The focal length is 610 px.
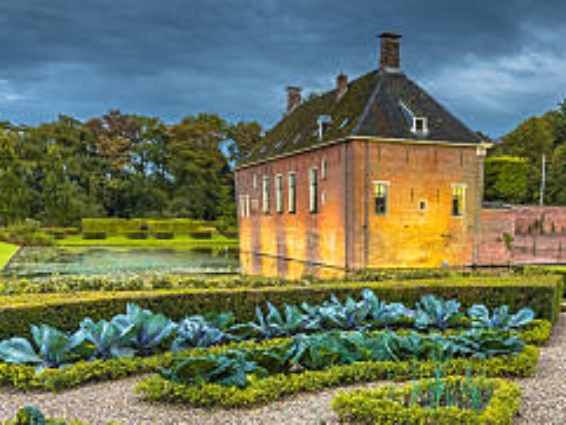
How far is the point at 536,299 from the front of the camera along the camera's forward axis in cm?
938

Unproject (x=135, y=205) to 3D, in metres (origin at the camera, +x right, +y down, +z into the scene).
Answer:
(-13.00, -0.29, 58.59)

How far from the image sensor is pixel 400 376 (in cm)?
631

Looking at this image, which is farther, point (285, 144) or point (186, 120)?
point (186, 120)

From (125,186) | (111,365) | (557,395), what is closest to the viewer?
(557,395)

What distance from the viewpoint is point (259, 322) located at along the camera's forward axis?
26.7 ft

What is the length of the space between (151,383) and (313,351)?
1.67 m

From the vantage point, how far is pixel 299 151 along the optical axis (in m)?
28.3

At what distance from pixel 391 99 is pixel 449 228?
568cm

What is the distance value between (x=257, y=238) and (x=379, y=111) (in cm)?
1320

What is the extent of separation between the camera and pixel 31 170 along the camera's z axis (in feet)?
191

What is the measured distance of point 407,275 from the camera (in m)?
11.3

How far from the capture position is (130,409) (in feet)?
18.6

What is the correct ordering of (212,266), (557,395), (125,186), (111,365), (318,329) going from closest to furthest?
(557,395), (111,365), (318,329), (212,266), (125,186)

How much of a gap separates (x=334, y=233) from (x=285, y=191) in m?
6.01

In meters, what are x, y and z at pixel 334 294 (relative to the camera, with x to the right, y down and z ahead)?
(0.82, 1.27, 9.17)

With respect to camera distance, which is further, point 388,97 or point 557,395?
point 388,97

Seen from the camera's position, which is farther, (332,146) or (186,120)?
(186,120)

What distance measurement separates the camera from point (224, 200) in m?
57.6

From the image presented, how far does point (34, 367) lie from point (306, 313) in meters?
3.27

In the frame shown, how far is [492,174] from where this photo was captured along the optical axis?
4447 centimetres

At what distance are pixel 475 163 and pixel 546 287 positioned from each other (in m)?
16.0

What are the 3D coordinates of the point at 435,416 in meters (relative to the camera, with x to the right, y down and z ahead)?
(1.29, 1.72, 4.83)
